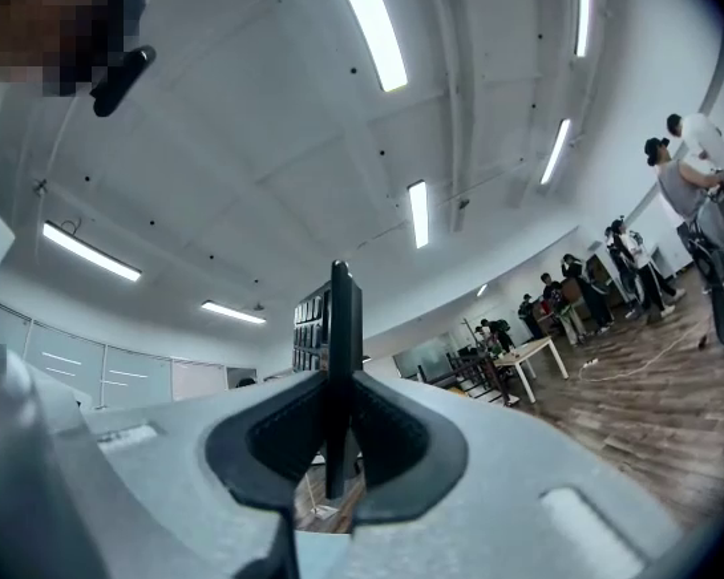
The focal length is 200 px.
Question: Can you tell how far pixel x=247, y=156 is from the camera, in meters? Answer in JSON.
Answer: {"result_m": 1.65}

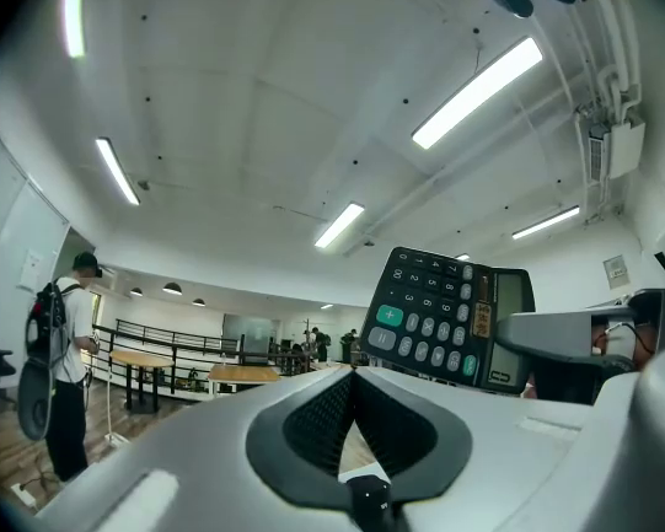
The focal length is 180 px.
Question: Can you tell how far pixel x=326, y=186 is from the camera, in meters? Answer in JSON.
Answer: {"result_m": 2.85}

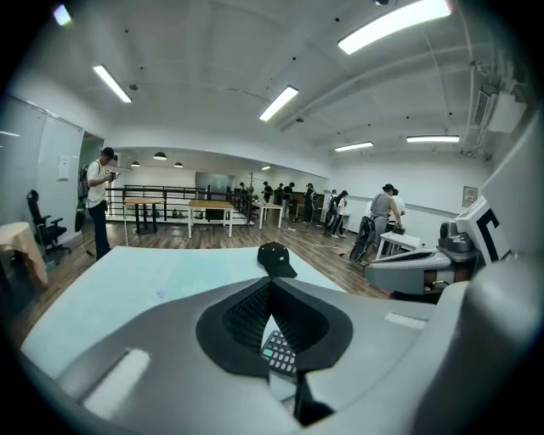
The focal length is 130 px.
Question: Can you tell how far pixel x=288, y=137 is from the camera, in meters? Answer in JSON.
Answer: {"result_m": 4.08}

